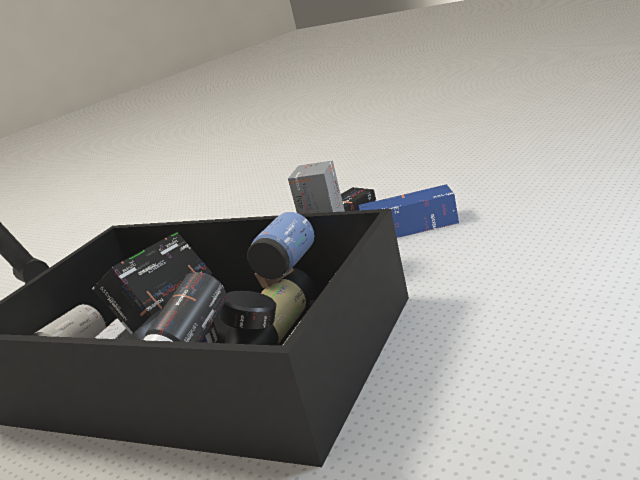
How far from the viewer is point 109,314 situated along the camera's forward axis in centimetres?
127.9

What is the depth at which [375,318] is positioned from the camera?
97.1cm

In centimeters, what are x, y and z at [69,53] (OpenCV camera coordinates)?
(-174.2, -129.7, 448.5)

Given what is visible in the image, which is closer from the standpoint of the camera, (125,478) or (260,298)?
(125,478)

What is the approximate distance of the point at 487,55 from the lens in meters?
2.926

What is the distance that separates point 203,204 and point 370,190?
0.631 m

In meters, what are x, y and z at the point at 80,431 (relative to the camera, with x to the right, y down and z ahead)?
(-0.358, 0.286, 0.964)

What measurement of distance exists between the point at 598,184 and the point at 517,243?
0.976 feet

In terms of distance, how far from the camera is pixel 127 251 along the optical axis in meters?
1.312

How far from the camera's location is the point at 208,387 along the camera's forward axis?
805 millimetres

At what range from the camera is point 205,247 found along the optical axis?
1.225 metres

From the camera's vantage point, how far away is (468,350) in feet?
3.083

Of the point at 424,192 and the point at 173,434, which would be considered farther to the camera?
the point at 424,192

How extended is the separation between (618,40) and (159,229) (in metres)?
2.158

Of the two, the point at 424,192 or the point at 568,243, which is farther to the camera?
the point at 424,192

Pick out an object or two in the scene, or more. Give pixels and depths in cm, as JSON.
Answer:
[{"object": "box", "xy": [148, 281], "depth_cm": 98.1}, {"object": "jar", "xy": [280, 245], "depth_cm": 100.0}]

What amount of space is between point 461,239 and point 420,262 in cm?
11.1

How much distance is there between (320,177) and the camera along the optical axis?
1.143 meters
